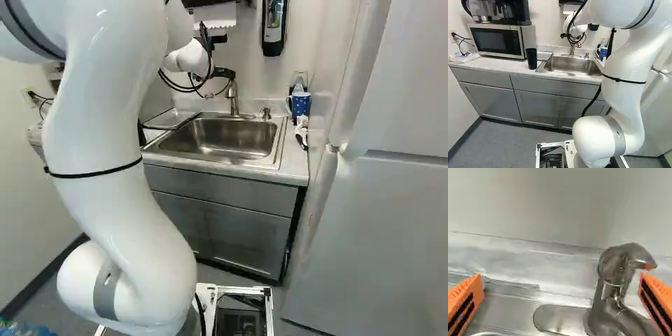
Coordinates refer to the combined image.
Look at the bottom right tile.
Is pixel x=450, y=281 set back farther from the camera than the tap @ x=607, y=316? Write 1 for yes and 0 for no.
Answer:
1
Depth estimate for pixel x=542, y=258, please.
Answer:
approximately 41.0 centimeters
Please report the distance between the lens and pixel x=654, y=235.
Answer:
approximately 34.8 centimeters
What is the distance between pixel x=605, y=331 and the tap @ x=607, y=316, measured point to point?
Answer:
approximately 8.7 centimeters
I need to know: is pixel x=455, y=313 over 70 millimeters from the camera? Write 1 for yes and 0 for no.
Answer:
1
